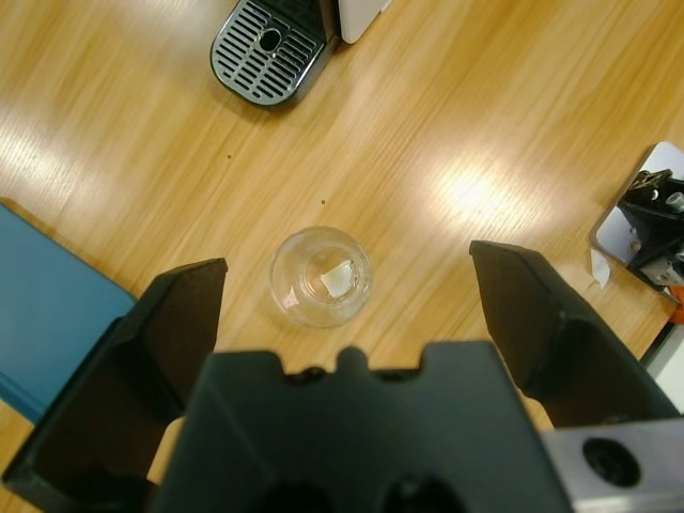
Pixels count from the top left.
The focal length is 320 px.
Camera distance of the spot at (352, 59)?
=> 28.6 cm
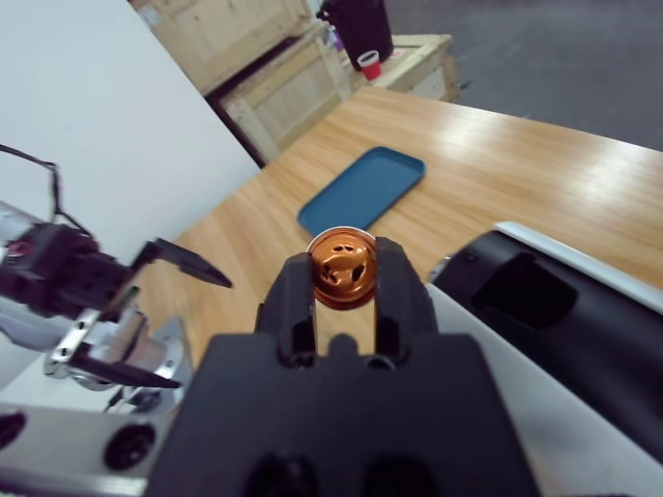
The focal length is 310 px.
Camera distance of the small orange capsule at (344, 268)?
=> 11.4 cm
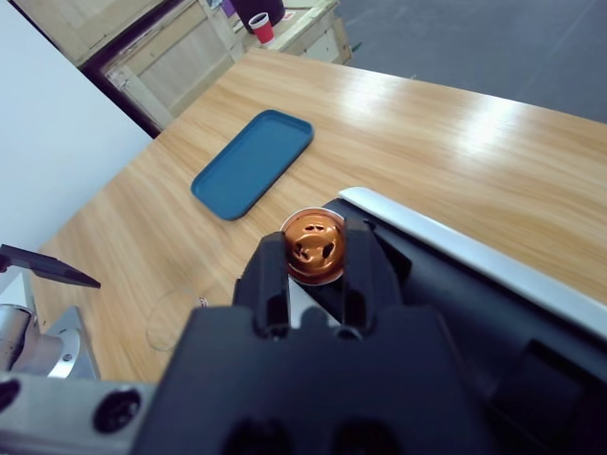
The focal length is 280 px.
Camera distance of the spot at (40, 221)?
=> 69.6 cm
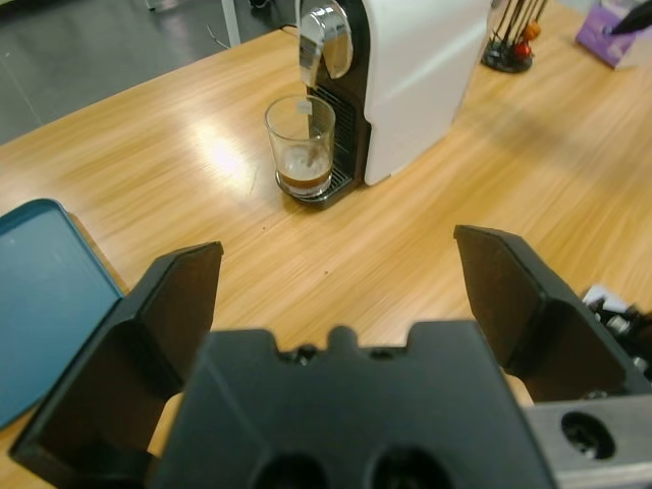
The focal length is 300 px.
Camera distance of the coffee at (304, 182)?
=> 34.1 cm
